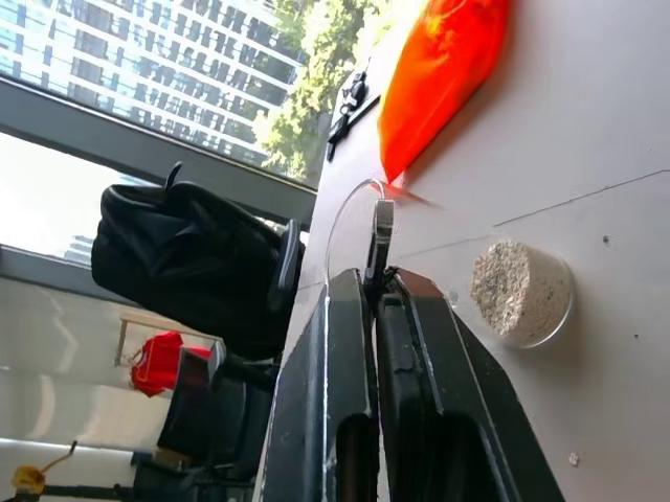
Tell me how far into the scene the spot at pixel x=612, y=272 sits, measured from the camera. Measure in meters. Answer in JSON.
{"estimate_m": 0.215}
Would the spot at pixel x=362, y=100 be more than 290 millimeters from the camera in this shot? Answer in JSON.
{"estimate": true}
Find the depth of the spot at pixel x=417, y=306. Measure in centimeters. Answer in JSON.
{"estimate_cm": 7.4}
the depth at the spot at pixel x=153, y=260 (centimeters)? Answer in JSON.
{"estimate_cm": 84.5}
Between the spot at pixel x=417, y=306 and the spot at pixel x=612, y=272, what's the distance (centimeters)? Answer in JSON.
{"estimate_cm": 19.2}
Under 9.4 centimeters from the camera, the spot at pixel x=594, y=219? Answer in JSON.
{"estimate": false}
